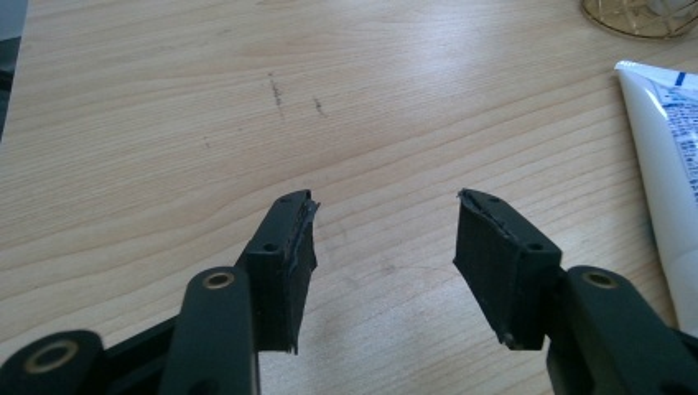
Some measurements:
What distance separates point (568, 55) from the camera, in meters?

0.219m

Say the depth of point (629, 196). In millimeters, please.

165mm

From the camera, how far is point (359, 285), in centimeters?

14.7cm

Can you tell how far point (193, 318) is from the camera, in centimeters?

6.0cm

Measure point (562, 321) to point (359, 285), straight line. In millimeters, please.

87mm

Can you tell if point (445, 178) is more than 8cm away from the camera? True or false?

True

